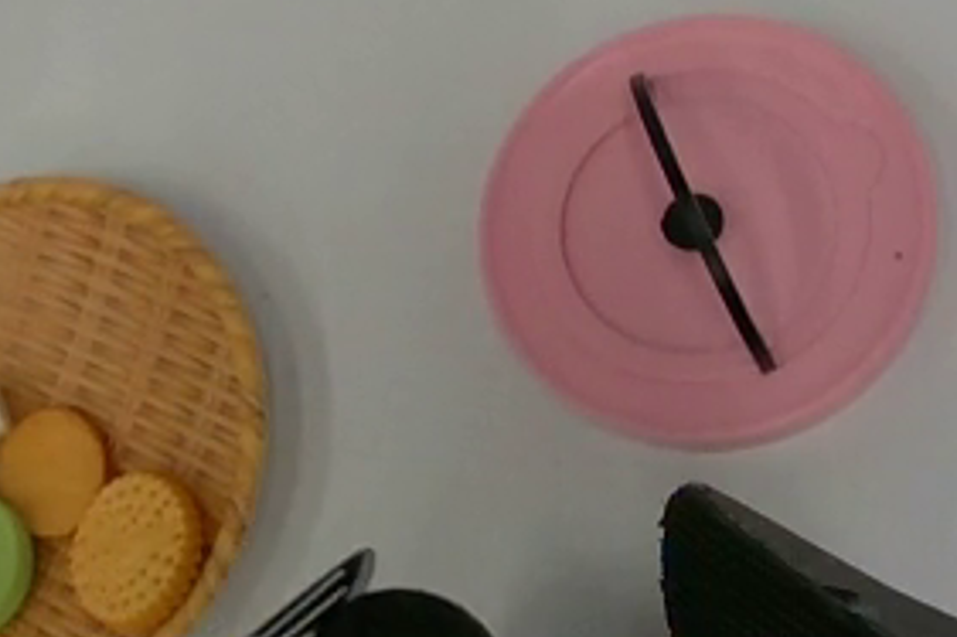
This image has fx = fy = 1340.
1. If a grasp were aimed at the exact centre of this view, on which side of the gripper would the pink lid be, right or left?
right
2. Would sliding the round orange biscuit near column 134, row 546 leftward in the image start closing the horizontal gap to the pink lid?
no
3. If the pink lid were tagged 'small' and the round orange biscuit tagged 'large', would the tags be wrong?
yes
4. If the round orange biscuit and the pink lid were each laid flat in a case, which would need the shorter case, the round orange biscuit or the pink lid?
the round orange biscuit
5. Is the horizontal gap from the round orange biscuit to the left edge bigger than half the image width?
no
